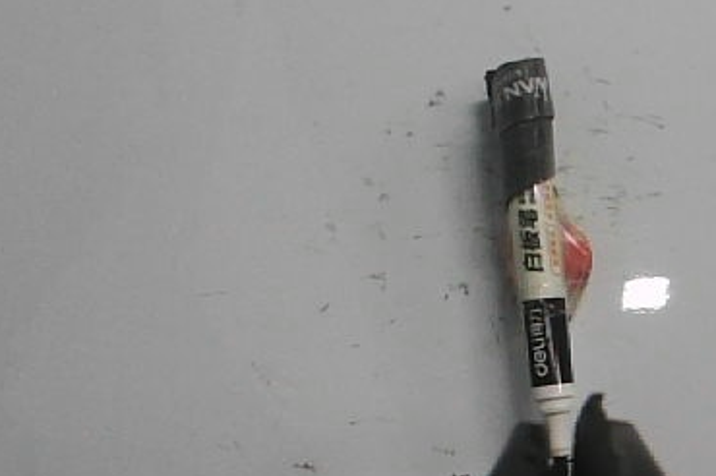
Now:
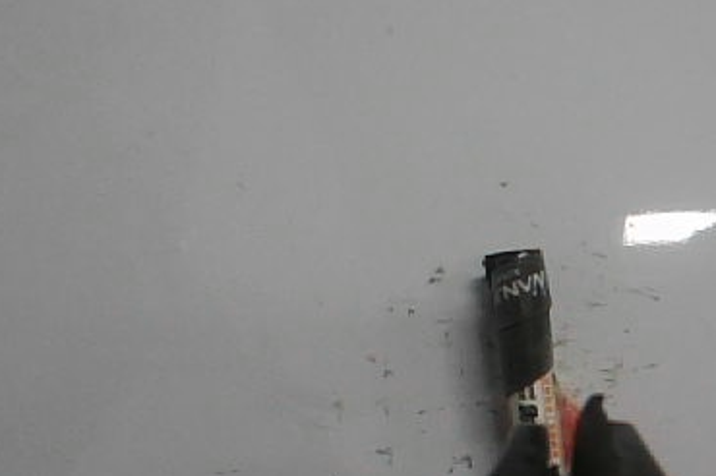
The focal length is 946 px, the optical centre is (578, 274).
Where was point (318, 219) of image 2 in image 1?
[316, 40]
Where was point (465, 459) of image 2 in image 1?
[461, 286]
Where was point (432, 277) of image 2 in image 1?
[432, 100]
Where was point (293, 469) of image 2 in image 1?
[281, 292]
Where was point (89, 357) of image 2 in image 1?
[76, 172]
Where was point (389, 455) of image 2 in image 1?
[383, 280]
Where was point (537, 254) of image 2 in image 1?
[539, 62]
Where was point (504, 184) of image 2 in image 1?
[507, 10]
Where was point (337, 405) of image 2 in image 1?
[330, 227]
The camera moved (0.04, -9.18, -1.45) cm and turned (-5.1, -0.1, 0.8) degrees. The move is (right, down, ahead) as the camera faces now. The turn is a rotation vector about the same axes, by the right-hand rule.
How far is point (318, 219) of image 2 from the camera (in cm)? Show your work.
In image 1: (316, 40)
Lens distortion: small
Without the rotation = (316, 40) rotated by (5.1, 0.1, -0.8) degrees = (307, -48)
Shift in y = -48 - 219 = -267 px
Pixels from centre = -48 - 274 = -322 px
Depth = (focal length · move down - pixels from centre · move ahead) / shift = (946 · (-9.18) - (-322) · (-1.45)) / (-267) = (-8684.28 - 466.9) / (-267) = -9151.18 / (-267) = 34.3 cm
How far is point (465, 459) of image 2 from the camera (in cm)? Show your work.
In image 1: (461, 286)
Lens distortion: small
Without the rotation = (461, 286) rotated by (5.1, 0.1, -0.8) degrees = (462, 203)
Shift in y = 203 - 459 = -256 px
Pixels from centre = 203 - 274 = -71 px
Depth = (focal length · move down - pixels from centre · move ahead) / shift = (946 · (-9.18) - (-71) · (-1.45)) / (-256) = (-8684.28 - 102.95) / (-256) = -8787.23 / (-256) = 34.3 cm
